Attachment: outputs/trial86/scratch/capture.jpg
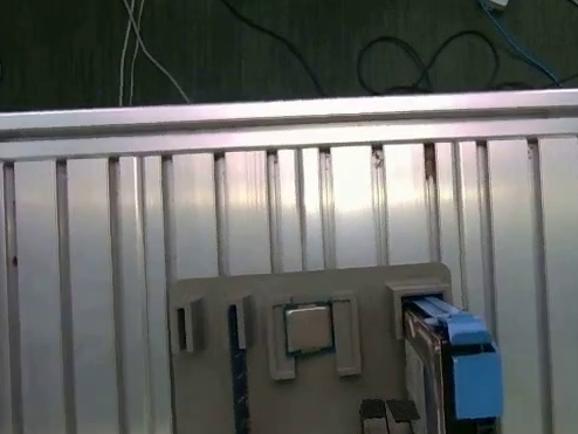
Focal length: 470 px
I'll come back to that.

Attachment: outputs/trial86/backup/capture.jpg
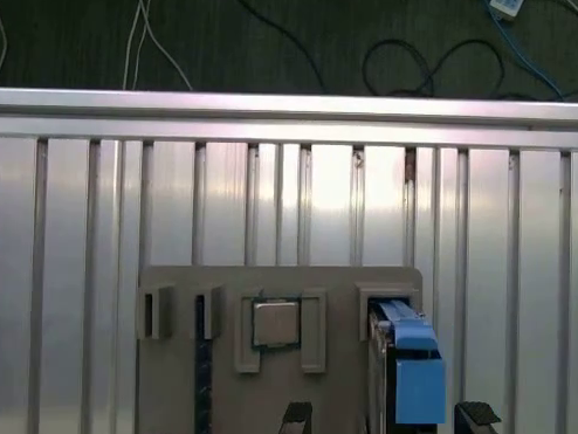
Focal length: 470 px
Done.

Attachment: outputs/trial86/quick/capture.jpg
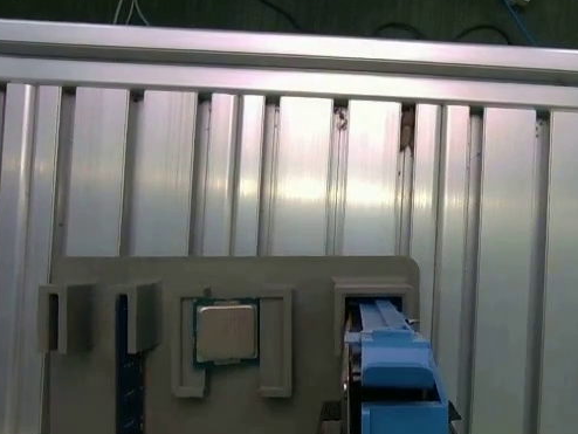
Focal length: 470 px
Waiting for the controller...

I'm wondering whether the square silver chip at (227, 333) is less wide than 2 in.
yes
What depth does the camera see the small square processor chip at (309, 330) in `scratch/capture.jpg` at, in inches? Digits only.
13.1
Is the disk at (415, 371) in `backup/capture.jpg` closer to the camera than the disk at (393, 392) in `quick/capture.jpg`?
no
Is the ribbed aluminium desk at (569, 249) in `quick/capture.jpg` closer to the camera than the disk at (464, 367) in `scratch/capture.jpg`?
no
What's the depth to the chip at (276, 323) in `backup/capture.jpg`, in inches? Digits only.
13.1
